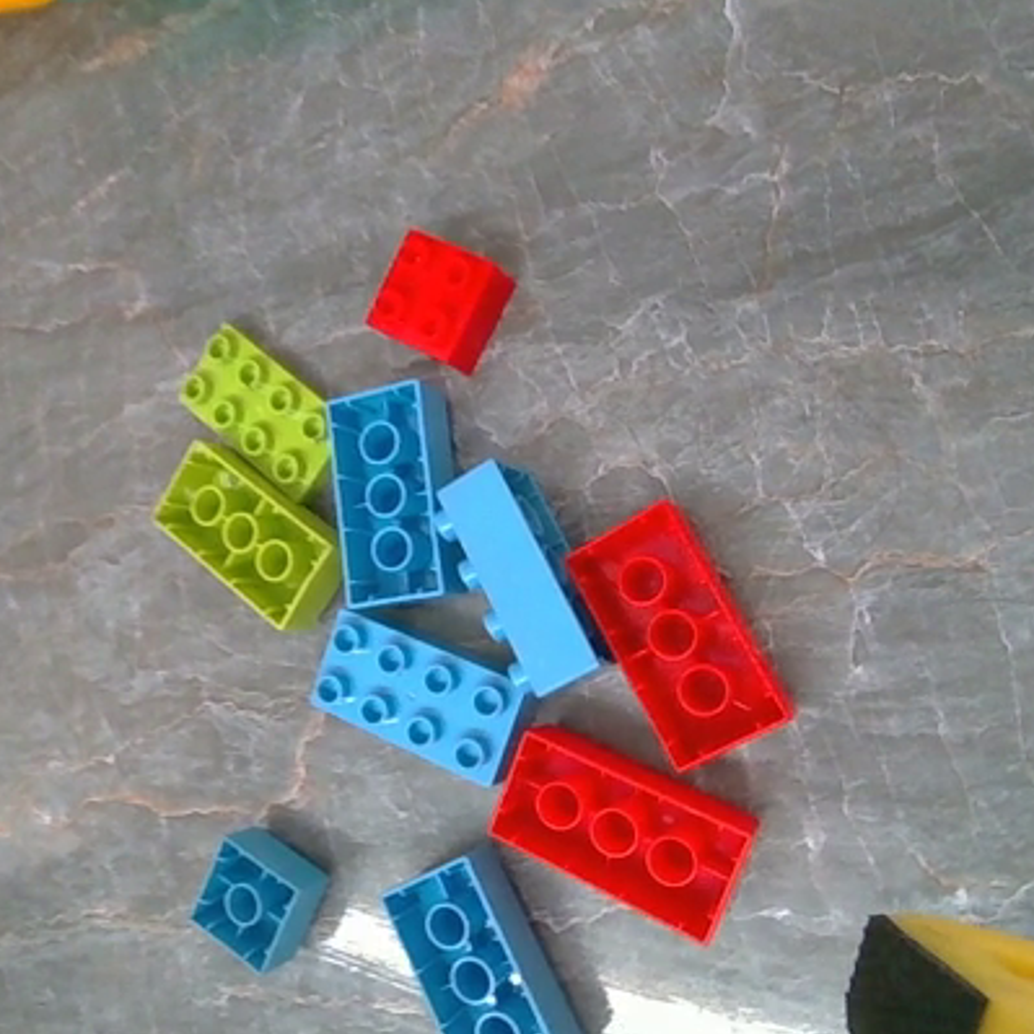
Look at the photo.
need width of the red lego at (623, 827)
(in millimeters) Answer: I'd estimate 34 mm.
How far from the red lego at (623, 827) is the blue brick at (485, 975)? (in millimeters) Answer: Close to 61 mm.
Along the viewing direction, how far away is the red lego at (623, 827)? (in millimeters) Answer: Roughly 272 mm.
For this image, determine the depth of the blue brick at (485, 975). (in millimeters) Answer: The camera is 289 mm from the blue brick at (485, 975).
Roughly how long would you say the red lego at (623, 827) is? (in millimeters) Answer: I make the red lego at (623, 827) about 64 mm.
